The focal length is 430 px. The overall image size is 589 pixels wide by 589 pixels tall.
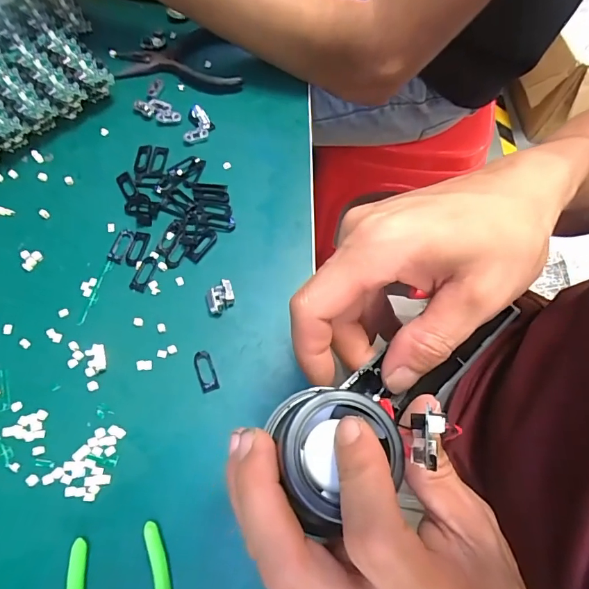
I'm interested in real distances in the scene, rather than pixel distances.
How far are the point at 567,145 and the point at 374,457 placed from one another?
7.66 inches

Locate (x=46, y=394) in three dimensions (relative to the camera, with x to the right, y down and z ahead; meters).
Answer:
(-0.166, 0.067, 0.286)

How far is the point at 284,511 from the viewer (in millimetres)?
154

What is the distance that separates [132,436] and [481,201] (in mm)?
248

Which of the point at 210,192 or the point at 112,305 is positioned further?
the point at 210,192

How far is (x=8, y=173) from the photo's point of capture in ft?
1.144

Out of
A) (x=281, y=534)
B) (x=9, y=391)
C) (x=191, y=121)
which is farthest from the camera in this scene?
(x=191, y=121)

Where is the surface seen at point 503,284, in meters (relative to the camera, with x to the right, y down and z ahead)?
(0.089, -0.004, 0.181)

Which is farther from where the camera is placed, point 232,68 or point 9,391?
point 232,68

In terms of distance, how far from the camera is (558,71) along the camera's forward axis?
1055 mm

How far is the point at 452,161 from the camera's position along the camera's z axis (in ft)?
2.344

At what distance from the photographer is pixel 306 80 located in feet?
1.296

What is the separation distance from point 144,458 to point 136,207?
18.9 centimetres

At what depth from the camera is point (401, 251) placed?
0.177m

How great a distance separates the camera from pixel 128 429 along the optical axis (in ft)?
0.916

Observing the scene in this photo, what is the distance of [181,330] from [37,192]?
0.172 m

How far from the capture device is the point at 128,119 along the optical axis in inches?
14.88

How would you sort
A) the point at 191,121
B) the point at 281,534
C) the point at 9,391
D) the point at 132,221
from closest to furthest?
the point at 281,534 < the point at 9,391 < the point at 132,221 < the point at 191,121

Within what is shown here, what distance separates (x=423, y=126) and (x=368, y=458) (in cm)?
62.0

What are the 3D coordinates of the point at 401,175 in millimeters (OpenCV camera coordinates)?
(185, -207, 741)

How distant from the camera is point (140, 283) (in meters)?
0.318

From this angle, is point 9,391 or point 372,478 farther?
point 9,391

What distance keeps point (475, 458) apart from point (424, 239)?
243 millimetres
